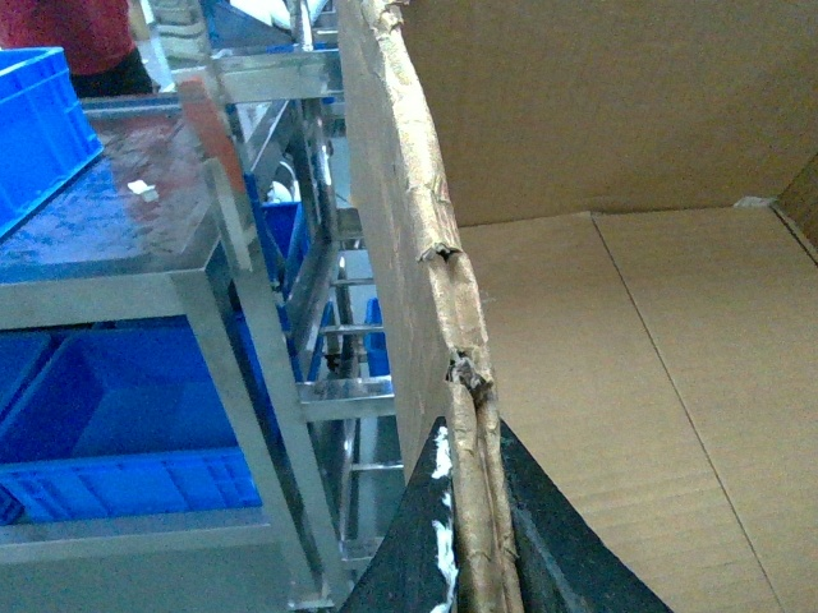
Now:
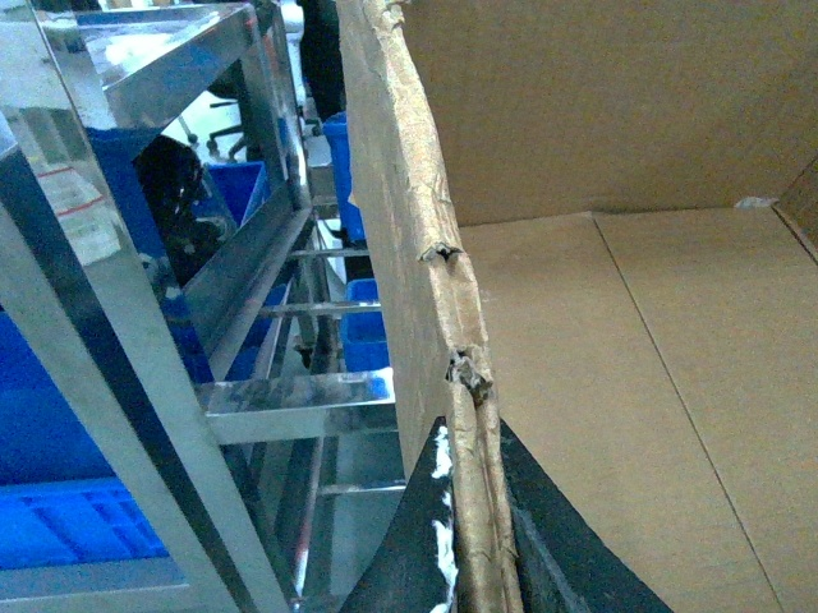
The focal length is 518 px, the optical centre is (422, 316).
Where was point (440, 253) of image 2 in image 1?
moved
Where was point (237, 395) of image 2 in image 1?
[318, 392]
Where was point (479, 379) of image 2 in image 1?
moved
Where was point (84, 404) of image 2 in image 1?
[229, 397]
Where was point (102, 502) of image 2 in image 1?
[214, 465]
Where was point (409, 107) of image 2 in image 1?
moved
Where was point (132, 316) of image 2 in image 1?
[269, 347]
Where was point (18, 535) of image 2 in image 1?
[153, 489]
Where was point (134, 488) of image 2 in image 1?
[248, 452]
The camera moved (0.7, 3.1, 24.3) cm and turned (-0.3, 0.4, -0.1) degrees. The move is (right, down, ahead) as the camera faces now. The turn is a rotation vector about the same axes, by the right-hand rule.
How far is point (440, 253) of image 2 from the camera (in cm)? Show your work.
Same point in image 1: it moved, so can't triangulate
Depth by eye ≈ 9.8 cm
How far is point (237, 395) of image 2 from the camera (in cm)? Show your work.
Same point in image 1: (318, 392)
Lens distortion: small
Without the rotation = (318, 392) rotated by (0.3, -0.4, 0.1) degrees = (314, 389)
Parallax in x = 314 − 237 = 77 px
Pixels from centre = 314 − 422 = -108 px
Depth = (focal length × move right − pixels from centre × move ahead) ÷ parallax = (518 × 0.7 − (-108) × 24.3) ÷ 77 = (362.6 − (-2624.4)) ÷ 77 = 2987 ÷ 77 = 38.8 cm
